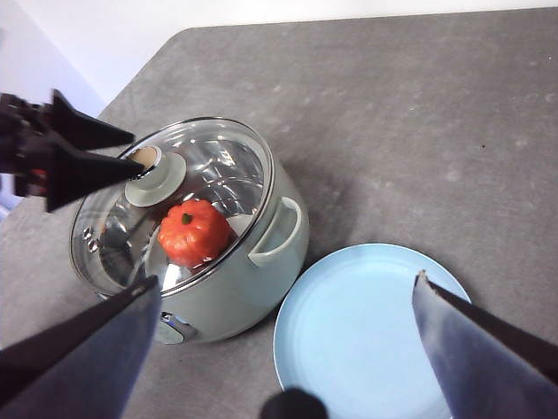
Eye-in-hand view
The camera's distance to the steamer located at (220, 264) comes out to 14 inches.
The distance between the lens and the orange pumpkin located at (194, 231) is 18 inches.
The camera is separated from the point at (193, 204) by 19 inches.
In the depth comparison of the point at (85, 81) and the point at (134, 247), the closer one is the point at (134, 247).
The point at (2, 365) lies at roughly 3 inches from the camera.
